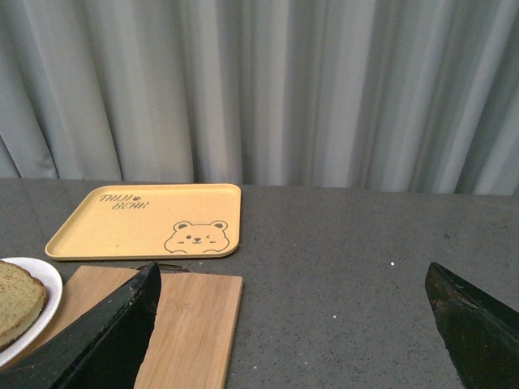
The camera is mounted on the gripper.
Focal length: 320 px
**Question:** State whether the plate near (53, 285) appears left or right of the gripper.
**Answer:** left

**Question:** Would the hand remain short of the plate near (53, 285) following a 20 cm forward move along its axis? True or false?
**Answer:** true

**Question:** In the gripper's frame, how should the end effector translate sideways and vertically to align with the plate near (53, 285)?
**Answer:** 28.6 cm to the left and 24.7 cm down

